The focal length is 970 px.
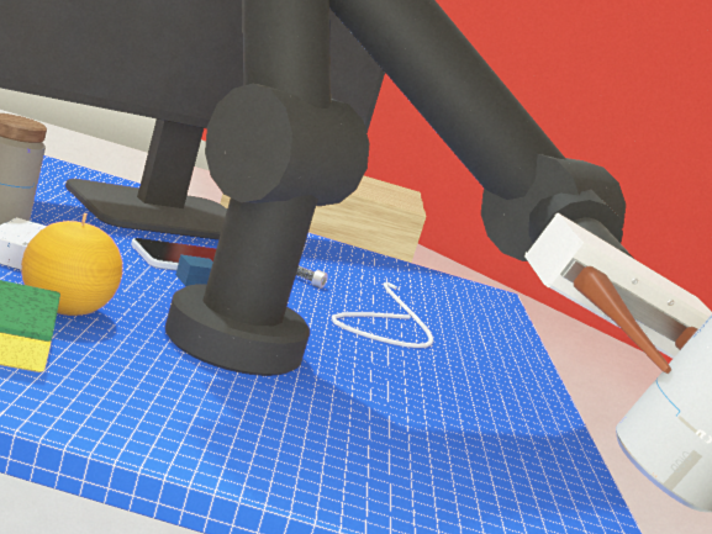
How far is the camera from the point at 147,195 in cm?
119.3

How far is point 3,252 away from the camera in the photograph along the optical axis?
0.854 meters

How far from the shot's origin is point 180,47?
1.136m

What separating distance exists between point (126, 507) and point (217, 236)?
60.2cm

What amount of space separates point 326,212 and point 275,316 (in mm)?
1755

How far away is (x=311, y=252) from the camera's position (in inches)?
49.11

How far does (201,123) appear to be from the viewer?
1187 mm

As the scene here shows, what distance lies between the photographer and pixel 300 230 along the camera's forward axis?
78.6cm

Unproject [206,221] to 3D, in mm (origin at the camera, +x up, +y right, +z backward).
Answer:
(57, -186, -1198)

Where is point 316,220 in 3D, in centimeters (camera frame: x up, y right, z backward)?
(12.4, -10.4, -255.4)

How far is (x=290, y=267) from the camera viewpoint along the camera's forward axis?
0.794 metres

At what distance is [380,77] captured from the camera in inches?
51.45

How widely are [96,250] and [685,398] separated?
44.7 centimetres

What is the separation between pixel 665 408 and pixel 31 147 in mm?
629

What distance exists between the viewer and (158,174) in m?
1.191

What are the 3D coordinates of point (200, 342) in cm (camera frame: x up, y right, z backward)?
(-6.0, -12.5, -77.4)
